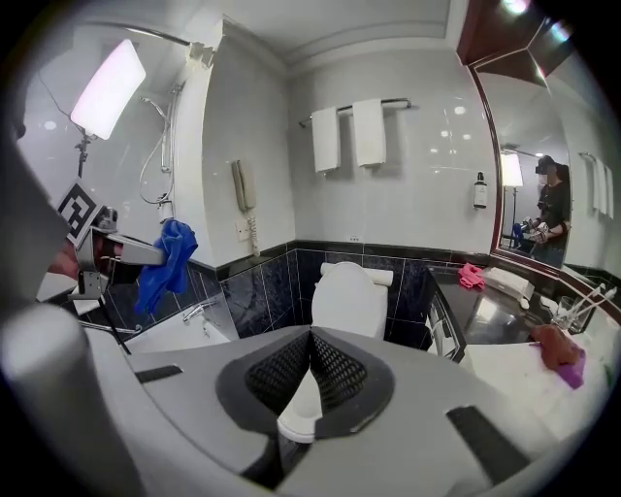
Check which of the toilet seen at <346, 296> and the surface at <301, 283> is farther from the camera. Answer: The surface at <301, 283>
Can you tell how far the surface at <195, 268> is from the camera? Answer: 0.655 meters
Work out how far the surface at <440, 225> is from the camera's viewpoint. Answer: 0.581 meters
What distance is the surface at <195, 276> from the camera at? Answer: 0.703 meters
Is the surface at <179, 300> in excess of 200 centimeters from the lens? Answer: No
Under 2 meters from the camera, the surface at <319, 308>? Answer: Yes
